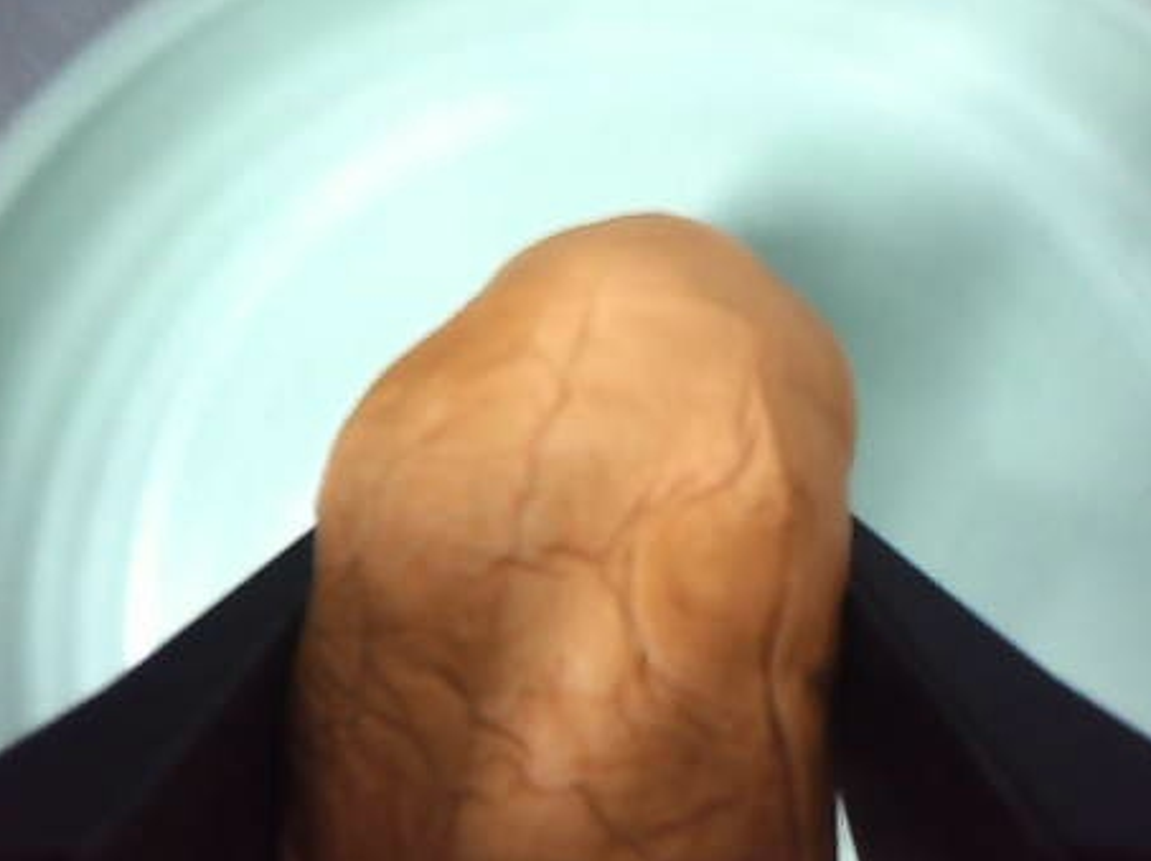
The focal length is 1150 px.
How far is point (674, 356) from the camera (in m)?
0.09
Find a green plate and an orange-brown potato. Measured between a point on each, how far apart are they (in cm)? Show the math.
Green plate: pixel (1070, 227), depth ≈ 15.2 cm
Orange-brown potato: pixel (567, 643), depth ≈ 8.2 cm
Offset across the image ≈ 7.3 cm
Depth offset = 15.2 − 8.2 = 7.0 cm
Straight-line distance = √(offset across the image² + depth offset²) = √(7.3² + 7.0²) = 10.1 cm
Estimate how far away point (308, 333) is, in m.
0.16
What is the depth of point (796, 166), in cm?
16.1
